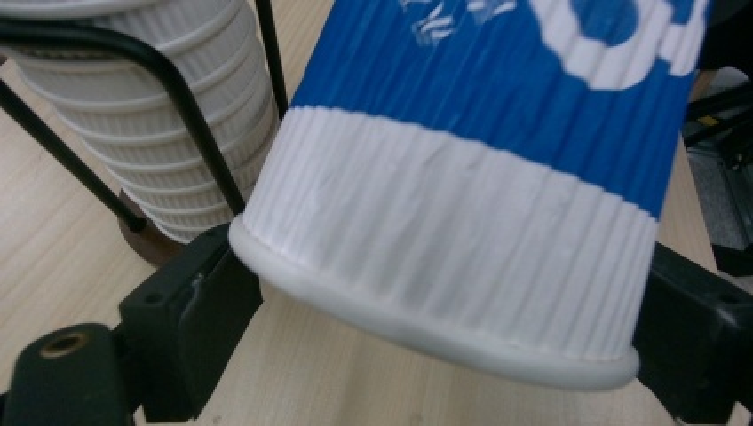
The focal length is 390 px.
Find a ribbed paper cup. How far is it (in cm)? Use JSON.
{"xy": [450, 215], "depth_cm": 5.5}
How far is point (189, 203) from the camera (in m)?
0.164
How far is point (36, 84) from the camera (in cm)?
11.5
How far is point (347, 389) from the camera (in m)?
0.171
